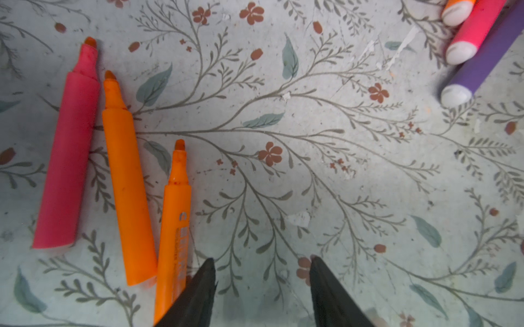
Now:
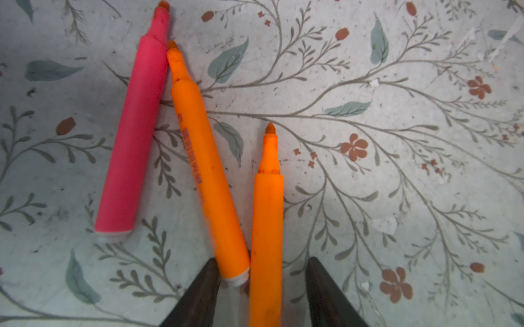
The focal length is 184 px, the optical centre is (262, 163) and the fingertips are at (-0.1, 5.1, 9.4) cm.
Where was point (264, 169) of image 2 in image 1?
[172, 181]
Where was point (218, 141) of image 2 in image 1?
[148, 158]
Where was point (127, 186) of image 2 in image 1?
[61, 206]
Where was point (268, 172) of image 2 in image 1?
[175, 184]
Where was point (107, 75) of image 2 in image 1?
[43, 107]
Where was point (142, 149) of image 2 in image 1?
[76, 171]
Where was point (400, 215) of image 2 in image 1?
[312, 210]
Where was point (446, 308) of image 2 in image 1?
[354, 286]
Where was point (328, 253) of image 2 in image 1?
[250, 248]
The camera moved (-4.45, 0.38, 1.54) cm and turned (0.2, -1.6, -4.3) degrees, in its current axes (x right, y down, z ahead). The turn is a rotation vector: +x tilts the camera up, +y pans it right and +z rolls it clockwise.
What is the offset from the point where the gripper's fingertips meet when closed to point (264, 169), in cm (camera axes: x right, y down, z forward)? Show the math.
Match in image 1: (172, 181)
Lens distortion: small
Without the rotation = (172, 181) rotated by (-0.2, 1.6, 4.3) degrees = (177, 175)
Shift in x = 177 − 264 = -87 px
Pixels from centre = 177 − 262 = -85 px
Depth = (focal length × move right − pixels from centre × move ahead) ÷ shift = (184 × (-4.45) − (-85) × 1.54) ÷ (-87) = (-818.8 − (-130.9)) ÷ (-87) = -687.9 ÷ (-87) = 7.9 cm
Right of the camera = (x − centre x) × depth ÷ focal length = (264 − 262) × 7.9 ÷ 184 = 0.1 cm
Down from the camera = (y − centre y) × depth ÷ focal length = (169 − 163) × 7.9 ÷ 184 = 0.3 cm
From the fingertips = (right, down, depth) − fingertips = (0.1, 0.3, 7.9) − (-0.1, 5.1, 9.4) = (0.2, -4.8, -1.5) cm
Between the fingers? no
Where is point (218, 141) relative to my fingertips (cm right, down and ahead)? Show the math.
Match in image 1: (148, 158)
Lens distortion: small
Without the rotation = (148, 158) rotated by (-0.2, 1.6, 4.3) degrees = (156, 151)
Shift in x = 156 − 218 = -62 px
Pixels from centre = 156 − 262 = -106 px
Depth = (focal length × move right − pixels from centre × move ahead) ÷ shift = (184 × (-4.45) − (-106) × 1.54) ÷ (-62) = (-818.8 − (-163.24)) ÷ (-62) = -655.56 ÷ (-62) = 10.6 cm
Right of the camera = (x − centre x) × depth ÷ focal length = (218 − 262) × 10.6 ÷ 184 = -2.5 cm
Down from the camera = (y − centre y) × depth ÷ focal length = (141 − 163) × 10.6 ÷ 184 = -1.3 cm
From the fingertips = (right, down, depth) − fingertips = (-2.5, -1.3, 10.6) − (-0.1, 5.1, 9.4) = (-2.4, -6.4, 1.2) cm
Between the fingers? no
